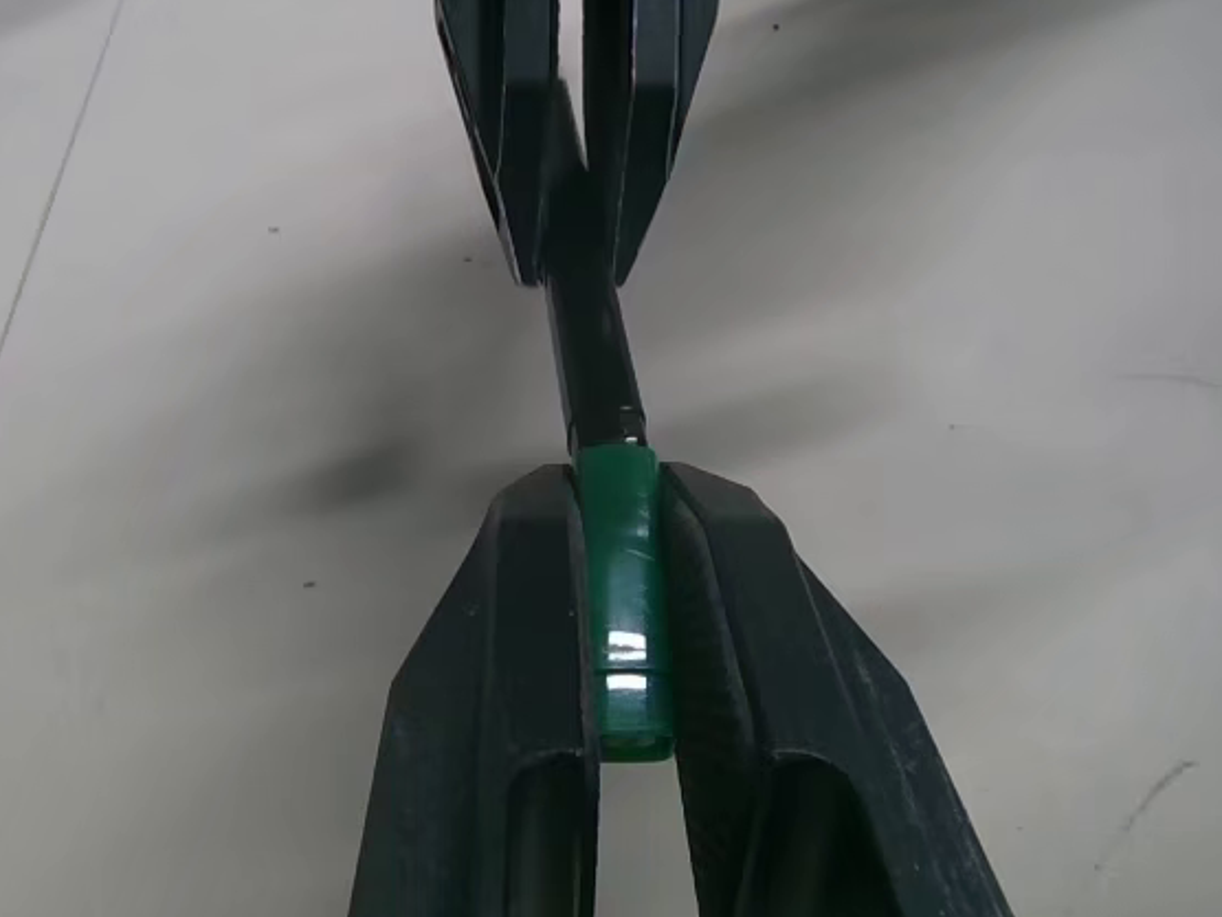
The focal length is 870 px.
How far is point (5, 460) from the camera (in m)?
0.245
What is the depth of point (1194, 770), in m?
0.127
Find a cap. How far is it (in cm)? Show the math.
Pixel: (620, 599)
Endpoints: (615, 446), (639, 761)
Size in pixels = sqrt((639 - 615)**2 + (761 - 446)**2) = 316 px
Real size ~ 3.3 cm
Depth = focal length * real size / size in pixels = 870 * 3.3 / 316 = 9.1 cm
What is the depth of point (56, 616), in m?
0.208
